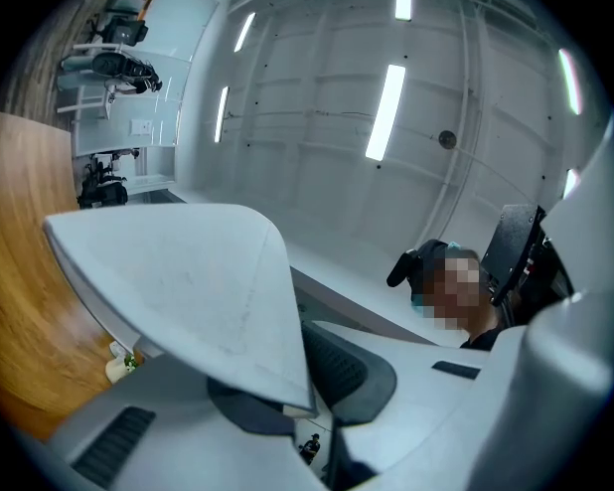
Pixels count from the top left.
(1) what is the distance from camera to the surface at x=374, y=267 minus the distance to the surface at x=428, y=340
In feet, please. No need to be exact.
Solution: 3
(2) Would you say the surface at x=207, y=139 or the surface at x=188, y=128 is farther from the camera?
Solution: surface at x=207, y=139
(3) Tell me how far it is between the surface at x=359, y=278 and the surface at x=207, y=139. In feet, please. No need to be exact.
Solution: 15
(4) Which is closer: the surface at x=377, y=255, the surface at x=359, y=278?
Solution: surface at x=359, y=278
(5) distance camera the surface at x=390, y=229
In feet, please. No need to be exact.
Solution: 7
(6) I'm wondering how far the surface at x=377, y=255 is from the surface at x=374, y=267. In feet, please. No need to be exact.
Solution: 1
